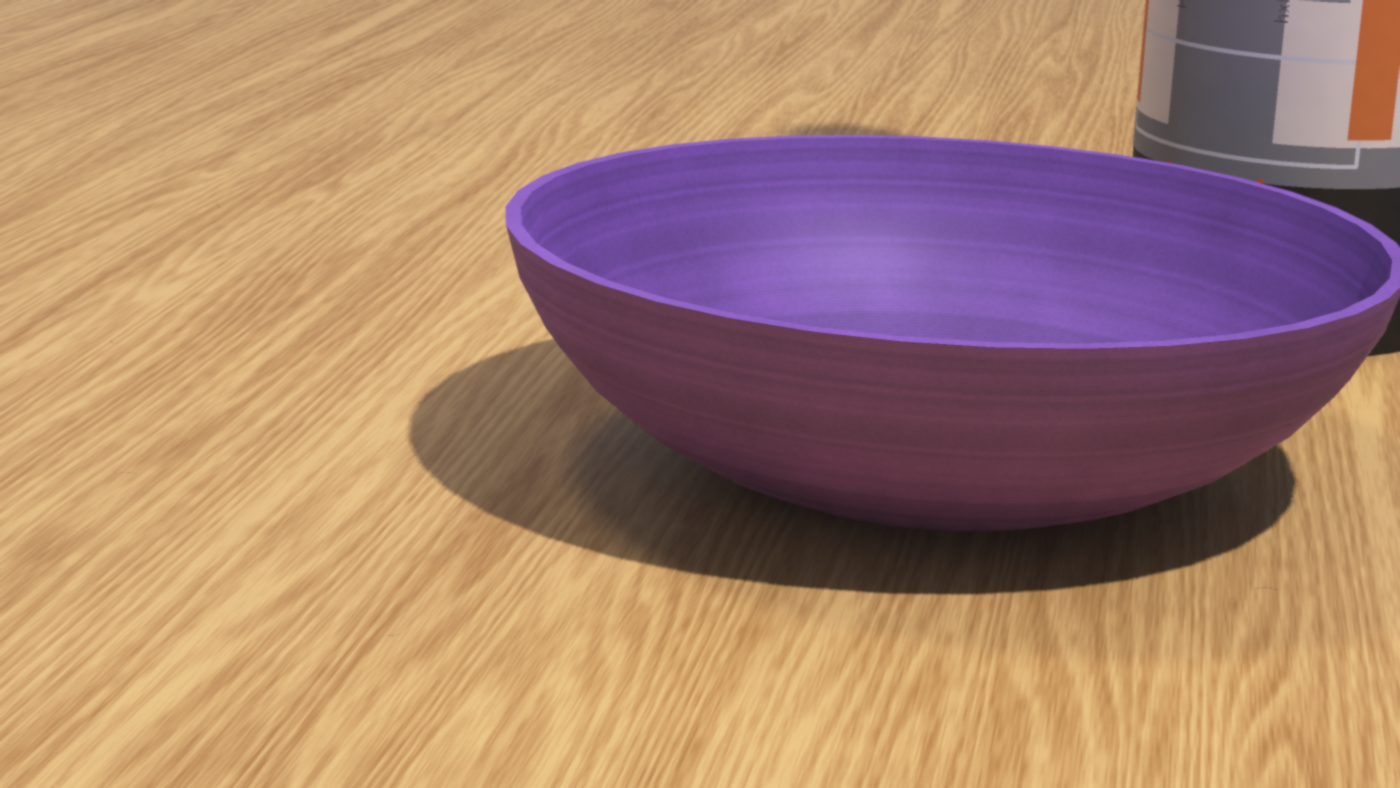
1. Work out which of the spot at pixel [899, 233] and the spot at pixel [630, 6] is closer to the camera.
spot at pixel [899, 233]
2. Between the spot at pixel [641, 336] and the spot at pixel [1231, 302], how much farther out is the latter (cm)? Number only.
9.8
3. How far does the spot at pixel [1179, 172] lie from the point of view of this shot (cm)? Number only.
57.6
4. Is the camera more than 80 centimetres away from the bowl near [950, 278]? (yes/no)
No
5. Camera distance of the spot at pixel [500, 268] (cm)? Number only.
66.8
